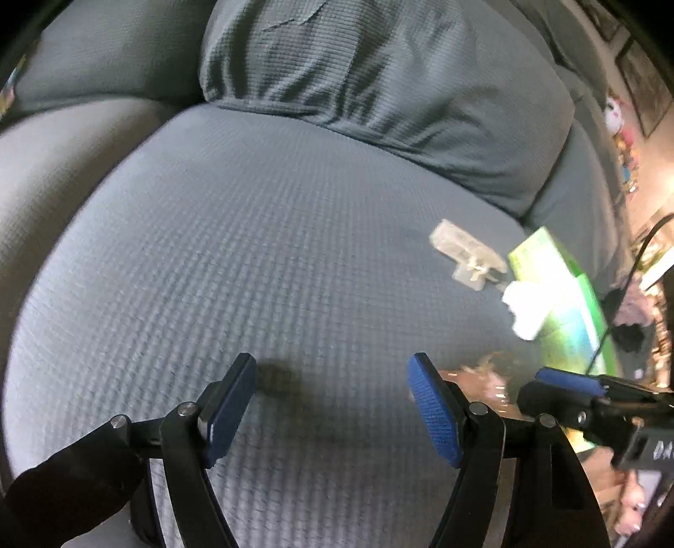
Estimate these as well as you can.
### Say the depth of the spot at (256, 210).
I'd estimate 18.4 cm.

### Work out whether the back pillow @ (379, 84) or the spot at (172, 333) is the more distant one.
The back pillow @ (379, 84) lies farther out.

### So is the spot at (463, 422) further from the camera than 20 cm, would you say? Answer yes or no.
No

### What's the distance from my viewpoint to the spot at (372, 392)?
About 13.8 cm from the camera.

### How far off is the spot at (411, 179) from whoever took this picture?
It's about 31.5 cm away.

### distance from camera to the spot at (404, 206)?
Looks like 26.4 cm.

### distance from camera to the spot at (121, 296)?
Close to 11.2 cm.

